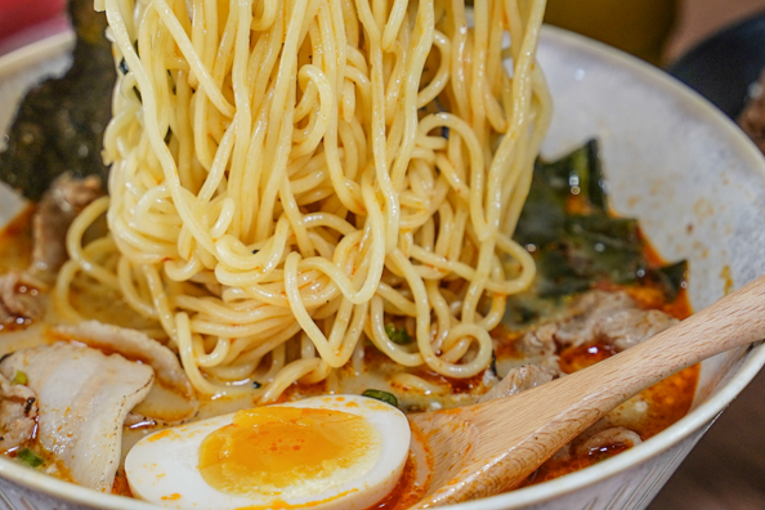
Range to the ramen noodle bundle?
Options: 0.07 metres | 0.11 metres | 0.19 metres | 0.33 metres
0.33 metres
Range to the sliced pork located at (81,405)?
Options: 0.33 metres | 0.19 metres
0.33 metres
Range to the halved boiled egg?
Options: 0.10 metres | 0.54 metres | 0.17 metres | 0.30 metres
0.30 metres
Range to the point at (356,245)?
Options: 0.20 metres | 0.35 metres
0.35 metres
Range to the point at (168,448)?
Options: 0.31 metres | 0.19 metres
0.31 metres
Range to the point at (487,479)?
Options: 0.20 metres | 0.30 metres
0.30 metres
